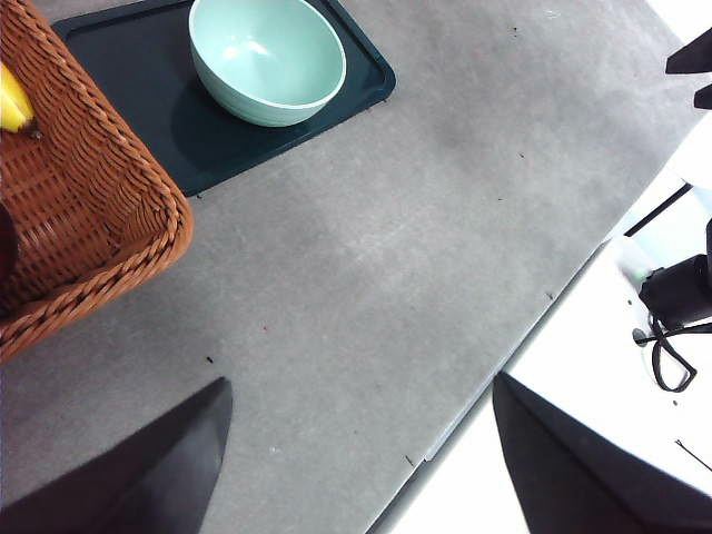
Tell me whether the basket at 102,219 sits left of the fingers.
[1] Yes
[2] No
1
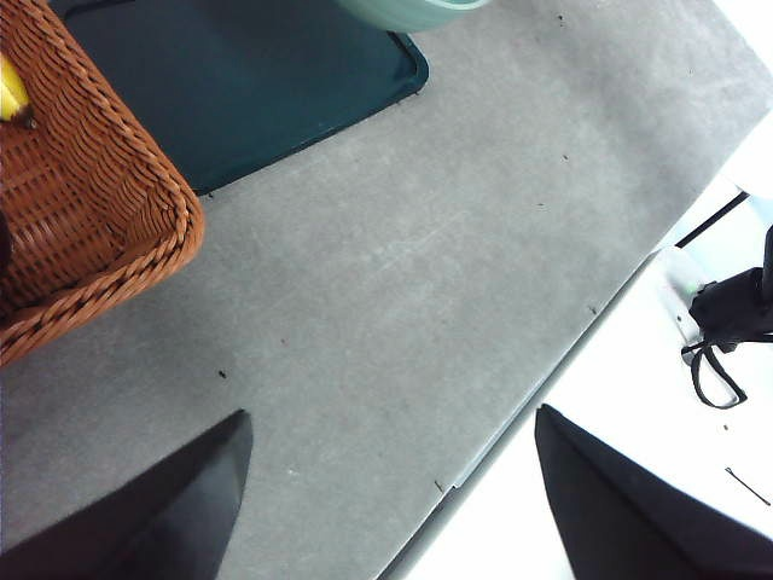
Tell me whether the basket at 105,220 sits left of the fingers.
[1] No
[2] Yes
2
